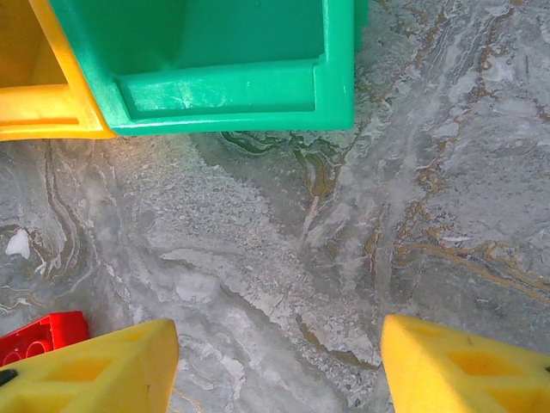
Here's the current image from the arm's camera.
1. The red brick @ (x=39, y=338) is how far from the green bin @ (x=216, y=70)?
Approx. 161 mm
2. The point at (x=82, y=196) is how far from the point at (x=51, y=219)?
Approx. 27 mm
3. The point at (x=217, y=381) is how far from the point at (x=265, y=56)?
Approx. 170 mm
